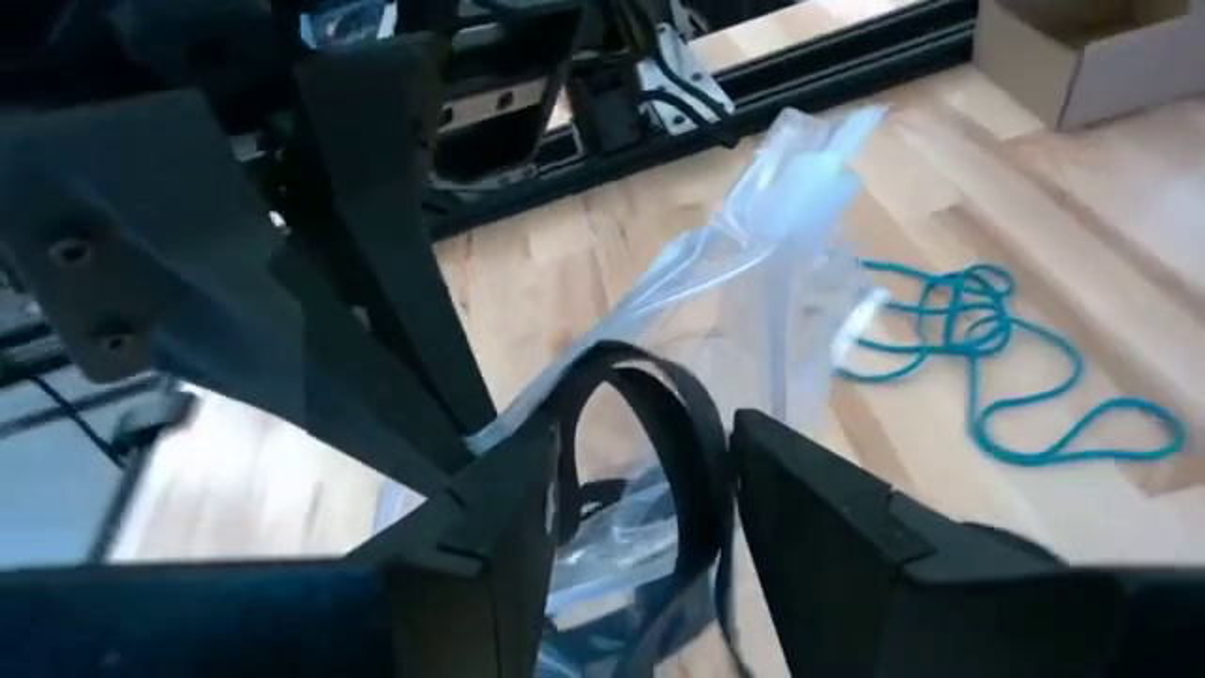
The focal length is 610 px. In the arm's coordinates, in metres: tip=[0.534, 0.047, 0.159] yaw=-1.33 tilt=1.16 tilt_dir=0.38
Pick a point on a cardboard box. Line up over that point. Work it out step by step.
Cardboard box: pixel (1094, 59)
Going straight down, the gripper lands at: (660, 439)
Offset right in the picture ≈ 0.239 m
Offset up in the picture ≈ 0.281 m
Picture right, in the arm's axes = (cos(yaw), sin(yaw)) = (cos(-1.33), sin(-1.33)) = (0.238, -0.971)
Picture up, in the arm's axes = (-sin(yaw), cos(yaw)) = (0.971, 0.238)
Move = offset right × picture right + offset up × picture up = 0.239 × (0.238, -0.971) + 0.281 × (0.971, 0.238) = (0.330, -0.165) m
Target = tip + move = (0.534, 0.047) + (0.330, -0.165) = (0.864, -0.118) m
Distance to move = √(0.330² + (-0.165)²) = 0.369 m
Already lined up (within 0.02 m)? 0.369 ≥ 0.02, so no
